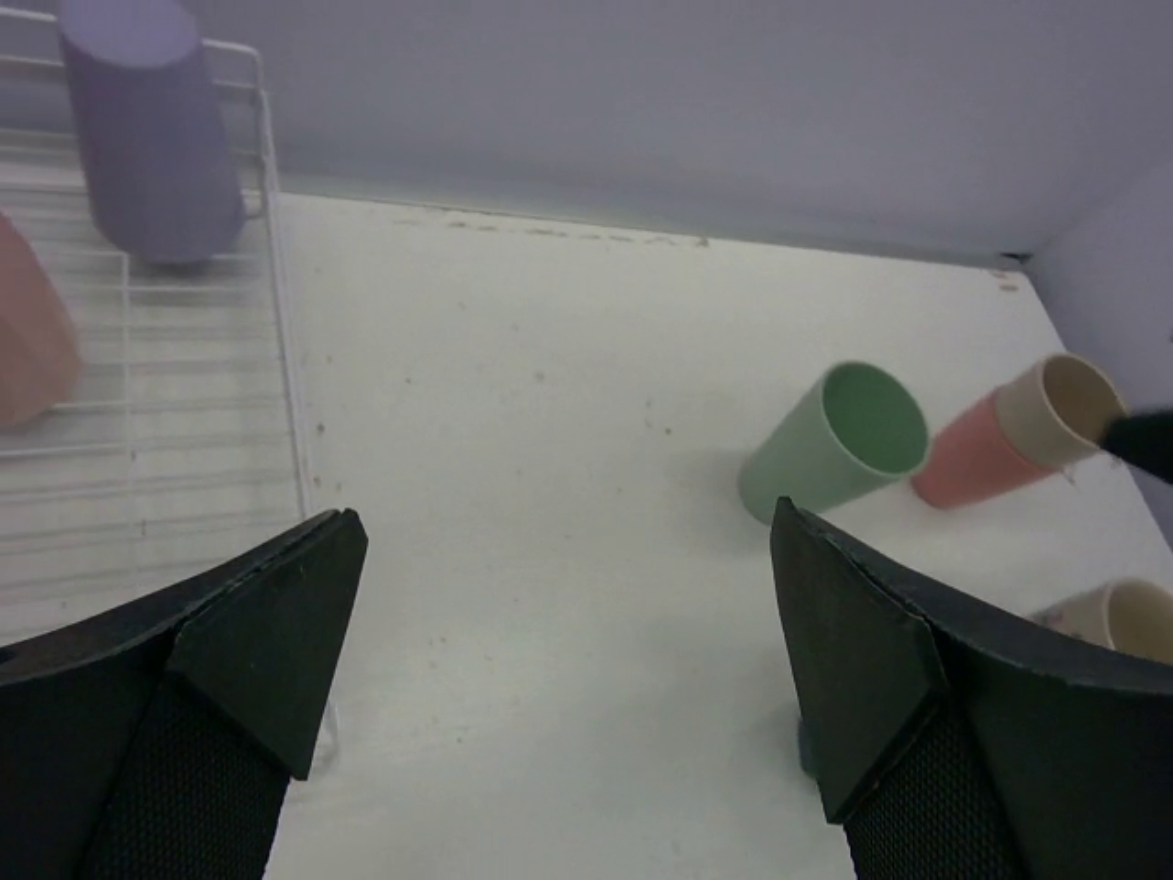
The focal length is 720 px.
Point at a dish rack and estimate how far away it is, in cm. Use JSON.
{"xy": [169, 466], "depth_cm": 42.5}
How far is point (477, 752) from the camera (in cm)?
41.1
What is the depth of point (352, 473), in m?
0.46
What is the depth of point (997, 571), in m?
0.61
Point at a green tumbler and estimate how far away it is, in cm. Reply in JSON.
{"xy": [840, 466], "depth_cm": 45.3}
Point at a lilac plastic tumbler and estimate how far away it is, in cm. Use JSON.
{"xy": [153, 138], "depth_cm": 36.8}
